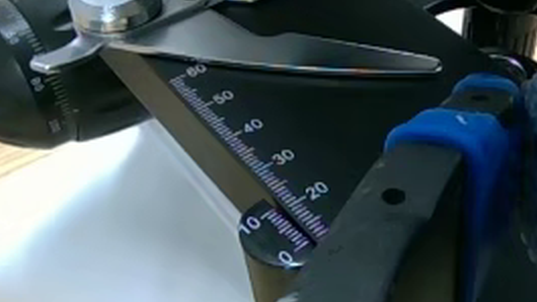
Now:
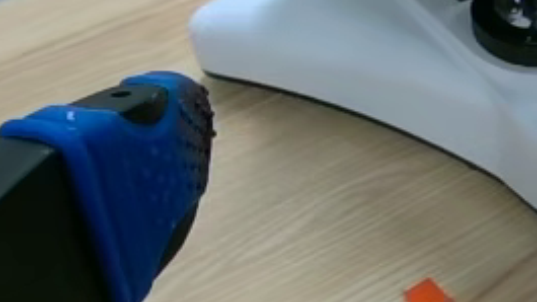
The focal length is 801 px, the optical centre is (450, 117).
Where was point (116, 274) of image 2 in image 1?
on the gripper
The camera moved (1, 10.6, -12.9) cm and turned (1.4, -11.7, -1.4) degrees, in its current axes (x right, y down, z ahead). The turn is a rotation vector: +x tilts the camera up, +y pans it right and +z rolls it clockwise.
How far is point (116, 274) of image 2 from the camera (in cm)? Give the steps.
Match in image 1: it moves with the camera, so can't triangulate
Depth by eye ~ 9.7 cm
